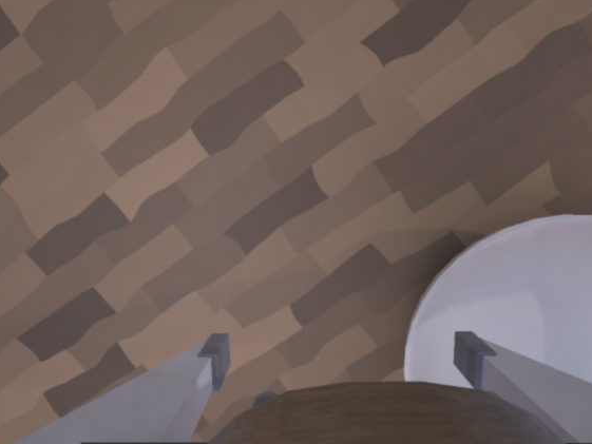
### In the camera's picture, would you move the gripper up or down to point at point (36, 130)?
up

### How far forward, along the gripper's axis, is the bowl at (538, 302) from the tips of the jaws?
12.4 cm

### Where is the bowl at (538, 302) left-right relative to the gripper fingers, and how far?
15.4 cm right

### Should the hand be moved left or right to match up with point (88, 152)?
left

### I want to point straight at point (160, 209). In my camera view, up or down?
up

